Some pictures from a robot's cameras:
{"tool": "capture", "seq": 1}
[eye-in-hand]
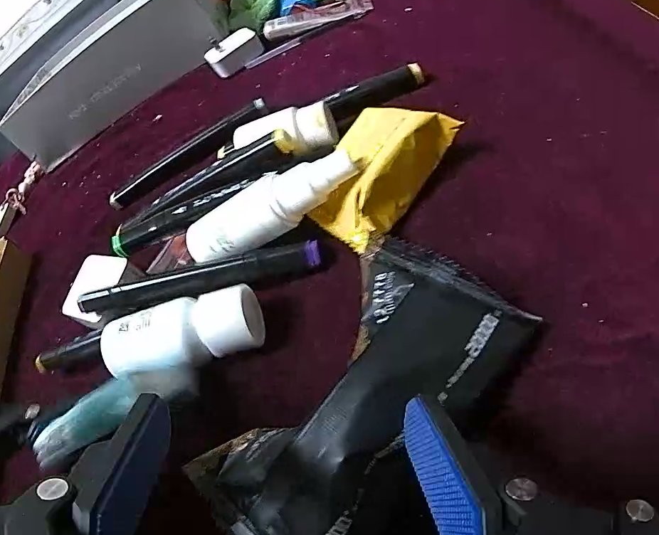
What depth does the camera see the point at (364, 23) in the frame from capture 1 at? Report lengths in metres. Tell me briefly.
The camera is 0.337 m from the point at (364, 23) in the frame from capture 1.

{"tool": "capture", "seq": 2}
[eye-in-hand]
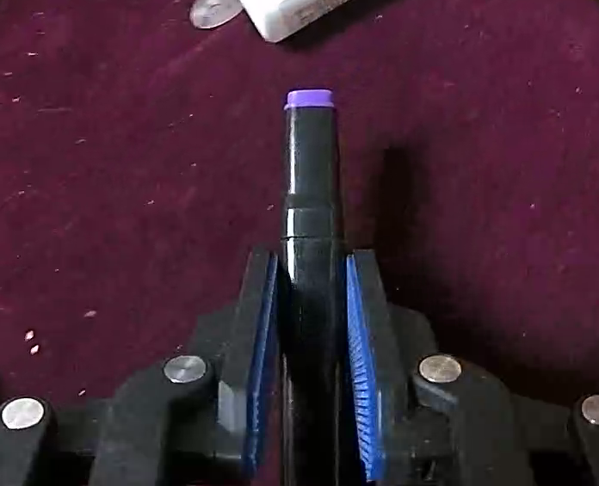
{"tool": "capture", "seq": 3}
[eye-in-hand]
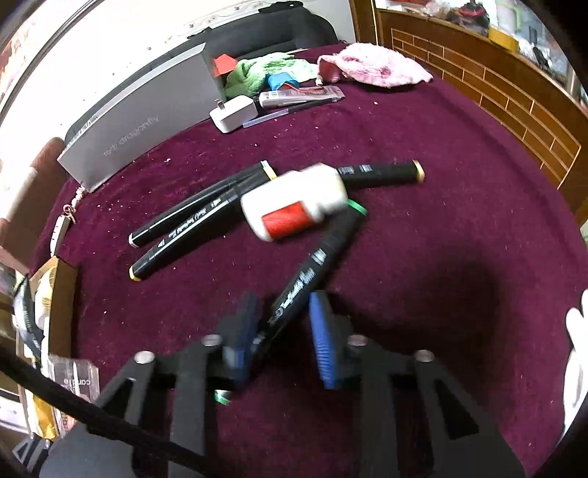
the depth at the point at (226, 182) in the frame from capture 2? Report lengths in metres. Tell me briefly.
It's 0.167 m away.

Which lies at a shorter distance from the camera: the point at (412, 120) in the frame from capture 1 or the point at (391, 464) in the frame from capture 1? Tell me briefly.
Closer: the point at (391, 464) in the frame from capture 1

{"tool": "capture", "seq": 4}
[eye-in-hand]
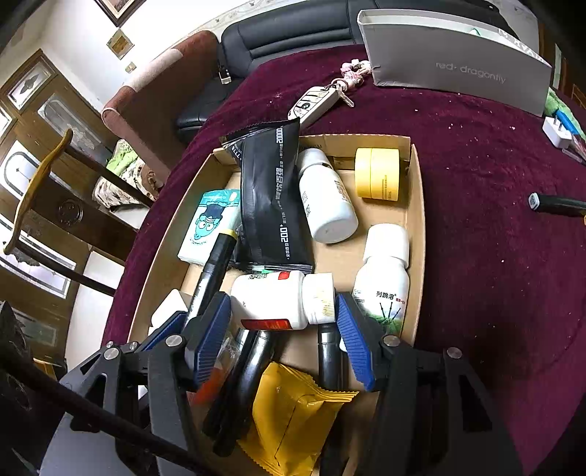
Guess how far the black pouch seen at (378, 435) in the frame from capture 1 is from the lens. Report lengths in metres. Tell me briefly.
Estimated at 0.126 m.

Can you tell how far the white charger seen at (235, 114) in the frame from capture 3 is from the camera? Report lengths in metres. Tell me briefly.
I'd say 0.222 m.

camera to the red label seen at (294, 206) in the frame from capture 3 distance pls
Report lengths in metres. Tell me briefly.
About 0.134 m from the camera.

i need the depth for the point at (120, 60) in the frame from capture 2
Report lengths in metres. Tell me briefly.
It's 0.201 m away.

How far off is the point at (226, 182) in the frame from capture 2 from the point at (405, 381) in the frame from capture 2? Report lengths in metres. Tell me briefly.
Roughly 0.102 m in a straight line.

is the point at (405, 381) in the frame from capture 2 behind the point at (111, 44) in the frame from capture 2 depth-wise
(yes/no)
no

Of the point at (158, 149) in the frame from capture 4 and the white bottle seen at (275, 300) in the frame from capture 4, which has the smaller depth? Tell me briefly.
Going with the white bottle seen at (275, 300) in the frame from capture 4.

